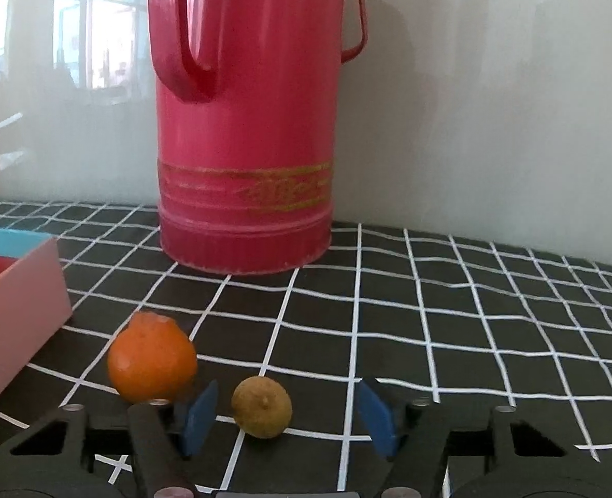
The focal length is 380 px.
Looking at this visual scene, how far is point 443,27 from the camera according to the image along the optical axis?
1.061ft

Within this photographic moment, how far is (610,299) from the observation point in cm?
29.6

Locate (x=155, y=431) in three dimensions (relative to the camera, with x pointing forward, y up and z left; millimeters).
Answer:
(73, -39, 32)

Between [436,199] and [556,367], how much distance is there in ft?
0.739

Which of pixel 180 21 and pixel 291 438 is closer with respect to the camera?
pixel 291 438

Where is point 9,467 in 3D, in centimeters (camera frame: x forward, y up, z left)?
(4.8, -3.9, 5.5)

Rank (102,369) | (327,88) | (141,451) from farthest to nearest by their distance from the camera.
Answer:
1. (327,88)
2. (102,369)
3. (141,451)

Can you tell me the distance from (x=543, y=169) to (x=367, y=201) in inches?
7.97

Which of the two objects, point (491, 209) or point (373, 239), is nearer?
point (373, 239)

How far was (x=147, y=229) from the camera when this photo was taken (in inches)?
13.79

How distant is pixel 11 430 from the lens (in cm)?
13.3

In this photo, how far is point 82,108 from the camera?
1.304ft

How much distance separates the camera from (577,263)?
362 millimetres

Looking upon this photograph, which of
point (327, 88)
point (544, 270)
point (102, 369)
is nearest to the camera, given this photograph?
point (102, 369)

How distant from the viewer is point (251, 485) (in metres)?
0.133

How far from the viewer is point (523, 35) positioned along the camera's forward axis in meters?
0.311

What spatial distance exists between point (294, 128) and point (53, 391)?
0.221 metres

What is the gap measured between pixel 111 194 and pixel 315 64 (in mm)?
316

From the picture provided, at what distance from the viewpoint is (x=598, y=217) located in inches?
14.48

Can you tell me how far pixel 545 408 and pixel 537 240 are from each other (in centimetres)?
27.1

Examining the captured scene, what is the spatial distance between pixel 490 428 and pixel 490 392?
13.7 centimetres

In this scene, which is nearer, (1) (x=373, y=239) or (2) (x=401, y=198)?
(1) (x=373, y=239)

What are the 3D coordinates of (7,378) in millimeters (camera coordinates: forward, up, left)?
(157, -66, 163)
